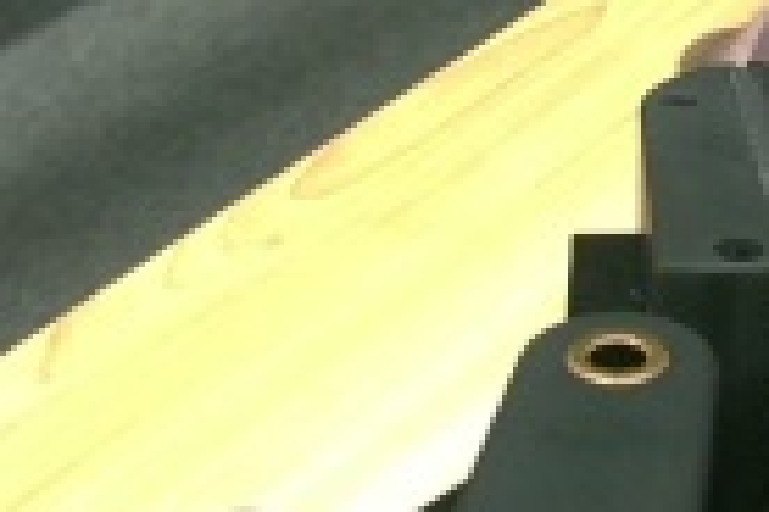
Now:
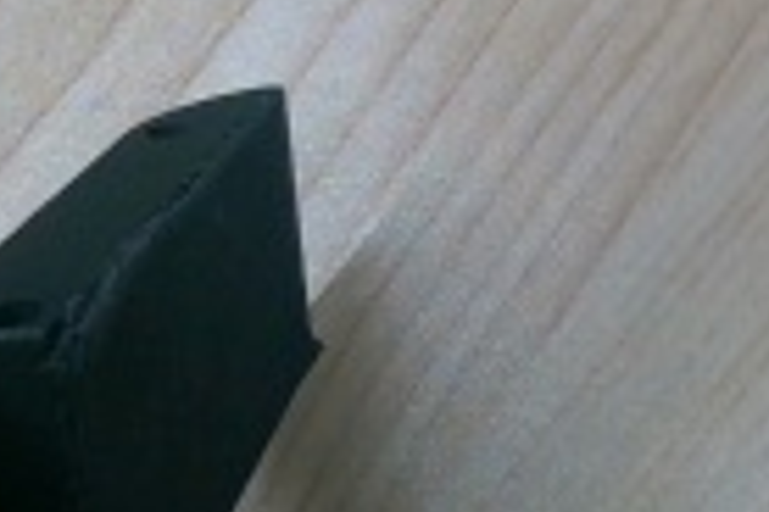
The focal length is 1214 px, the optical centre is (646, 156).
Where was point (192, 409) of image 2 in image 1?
on the gripper
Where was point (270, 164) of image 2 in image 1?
on the gripper
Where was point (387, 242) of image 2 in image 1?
out of view
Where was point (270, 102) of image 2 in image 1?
on the gripper
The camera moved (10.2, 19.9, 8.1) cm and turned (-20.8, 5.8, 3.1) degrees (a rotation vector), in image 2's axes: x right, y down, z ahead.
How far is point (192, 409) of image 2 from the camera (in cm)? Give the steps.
In image 1: it moves with the camera, so can't triangulate
Depth ~ 7.3 cm
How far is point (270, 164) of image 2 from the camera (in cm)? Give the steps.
In image 1: it moves with the camera, so can't triangulate
Depth ~ 8.4 cm
